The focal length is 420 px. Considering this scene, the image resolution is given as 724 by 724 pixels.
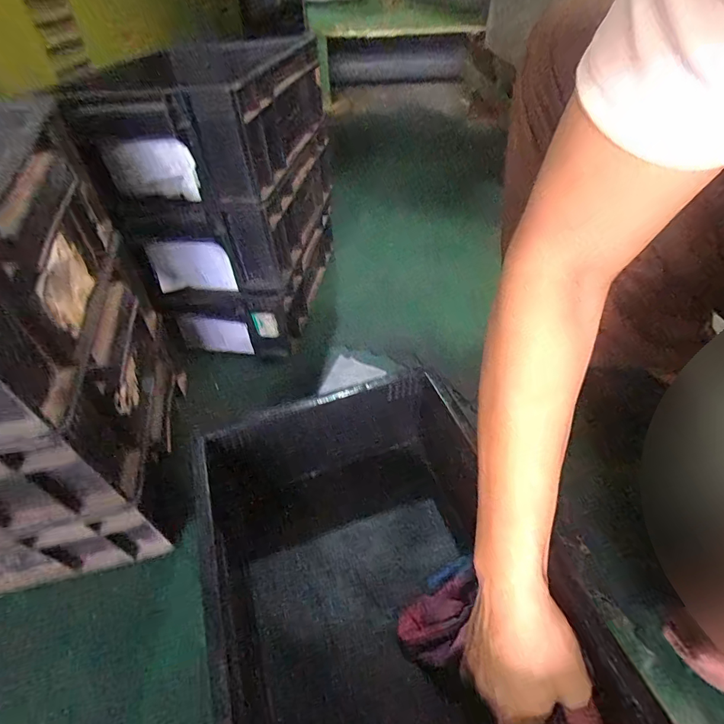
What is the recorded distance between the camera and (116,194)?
45.4cm

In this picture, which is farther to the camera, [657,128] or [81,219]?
[81,219]

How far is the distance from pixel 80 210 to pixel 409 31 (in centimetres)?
147.2

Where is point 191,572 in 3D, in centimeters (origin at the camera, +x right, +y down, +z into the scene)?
(-16.1, 19.9, 39.8)

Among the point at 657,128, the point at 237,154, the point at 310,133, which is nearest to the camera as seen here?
the point at 657,128

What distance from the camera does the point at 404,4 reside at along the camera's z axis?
127.9cm

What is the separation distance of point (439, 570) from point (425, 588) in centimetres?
2.2

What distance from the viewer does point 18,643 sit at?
1.165 ft

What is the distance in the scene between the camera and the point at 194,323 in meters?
0.558

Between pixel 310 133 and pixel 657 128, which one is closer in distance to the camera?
pixel 657 128

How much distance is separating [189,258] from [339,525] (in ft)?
1.154

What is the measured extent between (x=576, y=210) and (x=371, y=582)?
35.3 centimetres

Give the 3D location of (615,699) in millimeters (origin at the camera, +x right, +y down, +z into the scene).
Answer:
(159, 212, 264)

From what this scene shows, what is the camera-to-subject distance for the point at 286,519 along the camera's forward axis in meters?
0.432

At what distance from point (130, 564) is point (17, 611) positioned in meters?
0.090

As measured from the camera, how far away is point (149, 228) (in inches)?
18.87

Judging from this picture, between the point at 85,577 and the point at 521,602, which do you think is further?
the point at 85,577

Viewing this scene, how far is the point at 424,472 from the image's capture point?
0.452 m

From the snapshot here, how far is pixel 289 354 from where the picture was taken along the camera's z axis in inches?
24.49

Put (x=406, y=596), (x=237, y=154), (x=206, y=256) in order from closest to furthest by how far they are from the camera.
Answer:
(x=406, y=596) → (x=237, y=154) → (x=206, y=256)

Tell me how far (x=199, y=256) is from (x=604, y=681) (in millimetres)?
532

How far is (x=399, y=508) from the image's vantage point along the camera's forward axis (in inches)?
17.40

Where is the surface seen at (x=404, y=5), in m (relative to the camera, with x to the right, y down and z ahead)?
(0.129, -1.083, 1.275)
